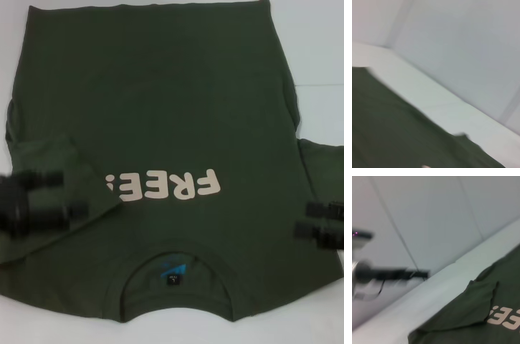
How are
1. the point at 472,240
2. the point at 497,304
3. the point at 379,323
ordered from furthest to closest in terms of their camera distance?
the point at 472,240, the point at 379,323, the point at 497,304

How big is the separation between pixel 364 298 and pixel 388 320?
0.176m

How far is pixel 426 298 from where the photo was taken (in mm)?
743

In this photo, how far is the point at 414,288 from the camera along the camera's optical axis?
0.929 m

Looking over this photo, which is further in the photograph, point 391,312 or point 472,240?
point 472,240

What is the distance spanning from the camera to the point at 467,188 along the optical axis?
1051 mm

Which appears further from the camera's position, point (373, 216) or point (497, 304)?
point (373, 216)

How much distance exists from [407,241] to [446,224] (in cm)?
21.1

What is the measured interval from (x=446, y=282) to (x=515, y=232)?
0.414 meters

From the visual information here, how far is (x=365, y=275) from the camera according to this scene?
0.489m

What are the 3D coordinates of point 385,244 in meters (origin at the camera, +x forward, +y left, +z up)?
(0.896, 0.210, 0.065)

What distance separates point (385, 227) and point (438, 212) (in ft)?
0.838

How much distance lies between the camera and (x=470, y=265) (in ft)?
2.736

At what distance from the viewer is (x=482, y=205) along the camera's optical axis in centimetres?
109.2

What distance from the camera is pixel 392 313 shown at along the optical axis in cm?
77.7

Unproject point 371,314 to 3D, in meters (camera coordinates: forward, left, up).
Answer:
(0.870, 0.258, -0.218)

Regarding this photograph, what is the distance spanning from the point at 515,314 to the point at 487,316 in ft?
0.202

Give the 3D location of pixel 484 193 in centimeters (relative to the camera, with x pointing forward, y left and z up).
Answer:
(109.3, -25.3, 34.6)

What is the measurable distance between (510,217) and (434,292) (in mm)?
681

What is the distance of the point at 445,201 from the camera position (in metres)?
1.004

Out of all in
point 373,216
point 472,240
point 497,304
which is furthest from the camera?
point 472,240

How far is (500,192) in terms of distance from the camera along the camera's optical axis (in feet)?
3.711
